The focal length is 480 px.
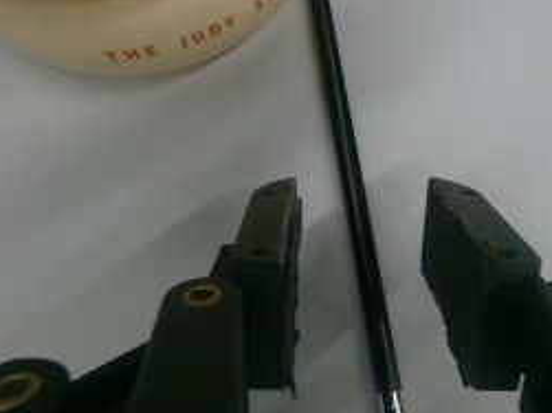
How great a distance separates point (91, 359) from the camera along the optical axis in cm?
12.1

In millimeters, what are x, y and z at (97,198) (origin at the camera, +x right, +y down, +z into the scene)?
(-46, -2, 129)

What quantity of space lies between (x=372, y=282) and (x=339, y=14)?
78mm

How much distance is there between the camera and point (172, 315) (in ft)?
0.22

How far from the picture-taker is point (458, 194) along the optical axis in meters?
0.09

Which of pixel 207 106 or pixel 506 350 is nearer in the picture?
pixel 506 350

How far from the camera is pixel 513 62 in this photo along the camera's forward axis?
5.15 inches

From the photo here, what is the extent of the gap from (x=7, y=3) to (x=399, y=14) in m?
0.10

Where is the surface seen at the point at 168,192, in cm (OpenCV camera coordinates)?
(-2.8, -0.4, 12.8)

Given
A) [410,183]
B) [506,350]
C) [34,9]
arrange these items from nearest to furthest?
[506,350] → [34,9] → [410,183]

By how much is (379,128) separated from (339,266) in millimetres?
39

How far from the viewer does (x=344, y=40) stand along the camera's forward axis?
13.5 cm

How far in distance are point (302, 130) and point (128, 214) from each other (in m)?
0.05

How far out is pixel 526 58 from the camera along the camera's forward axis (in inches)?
5.15

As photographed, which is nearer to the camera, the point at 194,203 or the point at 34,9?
the point at 34,9

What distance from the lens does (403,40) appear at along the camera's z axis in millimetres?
134

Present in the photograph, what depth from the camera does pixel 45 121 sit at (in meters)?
0.13

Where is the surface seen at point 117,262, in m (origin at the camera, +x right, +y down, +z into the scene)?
(-0.039, 0.014, 0.125)

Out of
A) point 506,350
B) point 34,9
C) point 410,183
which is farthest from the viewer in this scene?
point 410,183

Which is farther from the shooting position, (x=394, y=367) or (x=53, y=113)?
(x=53, y=113)

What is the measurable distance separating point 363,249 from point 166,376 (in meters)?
0.07

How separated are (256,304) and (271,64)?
3.23 inches

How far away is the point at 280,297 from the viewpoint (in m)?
0.07
